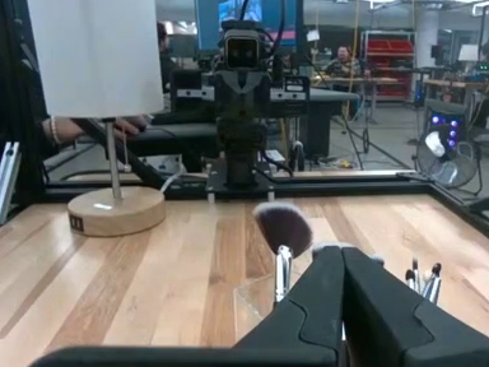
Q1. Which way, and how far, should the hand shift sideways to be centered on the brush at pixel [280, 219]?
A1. The left/right gap between the gripper fingers and the brush at pixel [280, 219] measures 2.8 centimeters to the left.

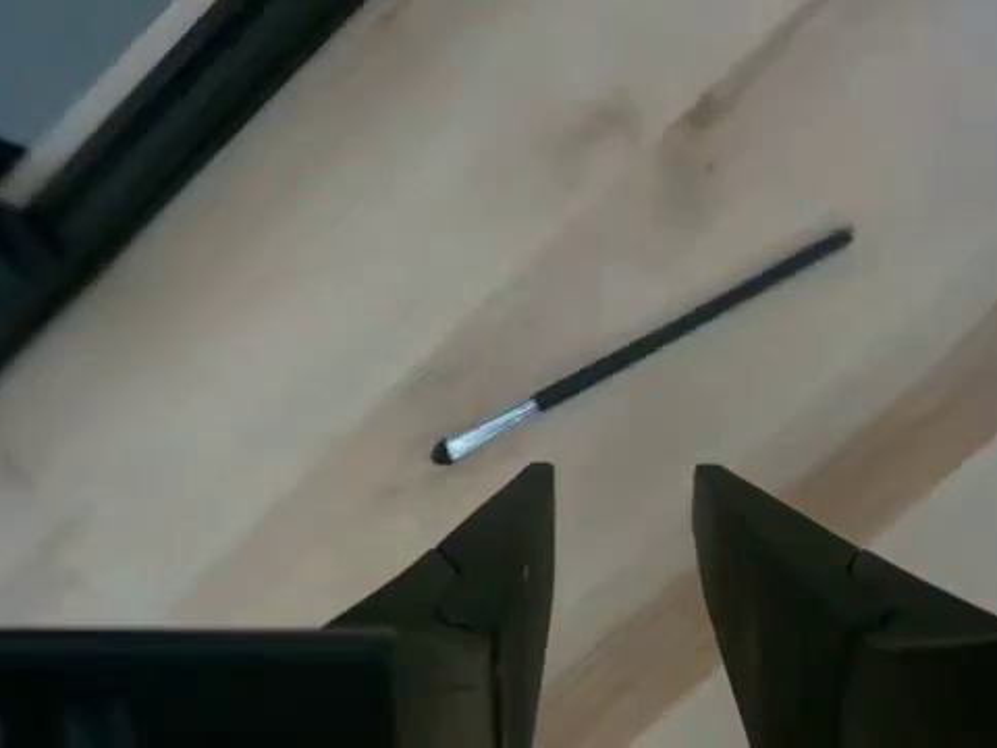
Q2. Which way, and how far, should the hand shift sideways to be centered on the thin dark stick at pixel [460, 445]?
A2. The left/right gap between the gripper fingers and the thin dark stick at pixel [460, 445] measures 4.3 centimeters to the left.

